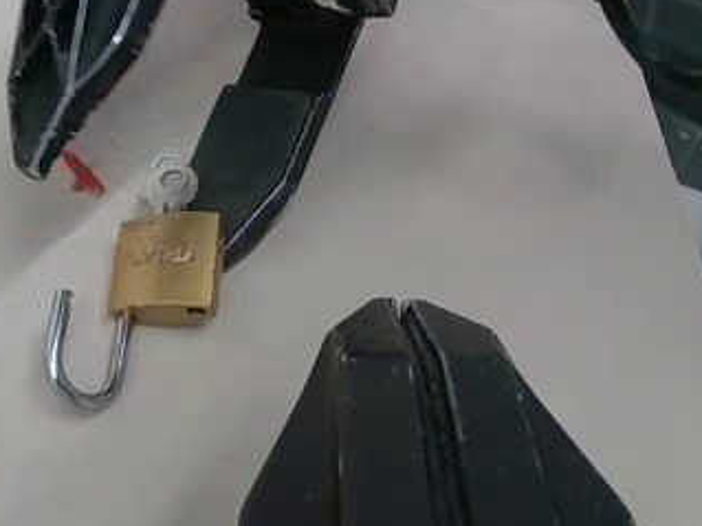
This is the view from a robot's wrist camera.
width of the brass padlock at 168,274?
2 centimetres

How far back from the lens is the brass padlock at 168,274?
I'd say 19 centimetres.

